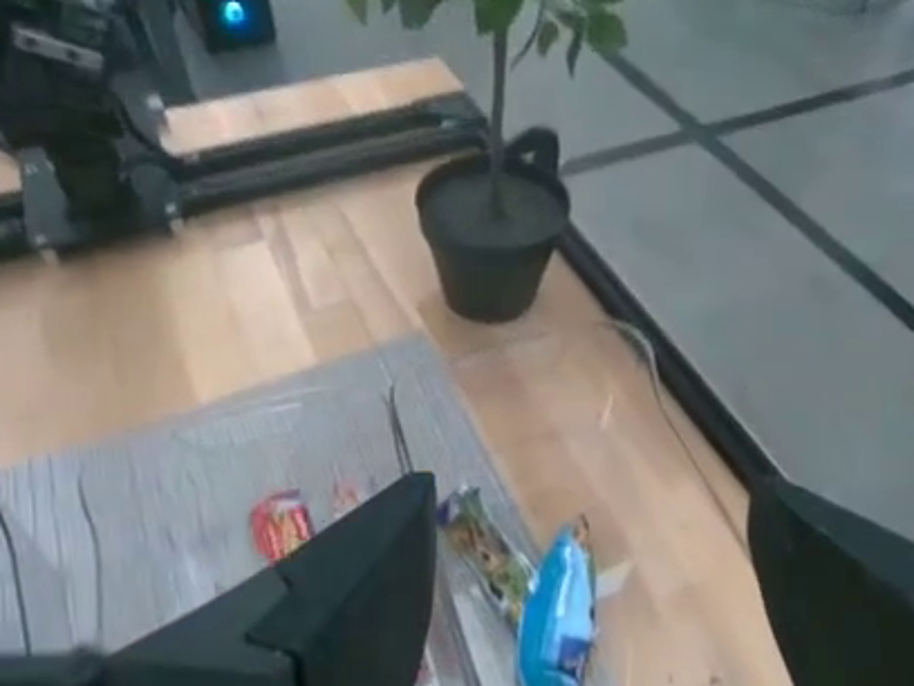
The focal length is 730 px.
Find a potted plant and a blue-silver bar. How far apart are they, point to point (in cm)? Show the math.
Potted plant: pixel (493, 232), depth ≈ 56.3 cm
Blue-silver bar: pixel (556, 624), depth ≈ 42.2 cm
Difference across the image ≈ 26.0 cm
Depth difference = 56.3 − 42.2 = 14.1 cm
Total distance = √(difference across the image² + depth difference²) = √(26.0² + 14.1²) = 29.6 cm
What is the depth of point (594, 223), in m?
2.023
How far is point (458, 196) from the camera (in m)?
0.587
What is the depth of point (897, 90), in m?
2.591
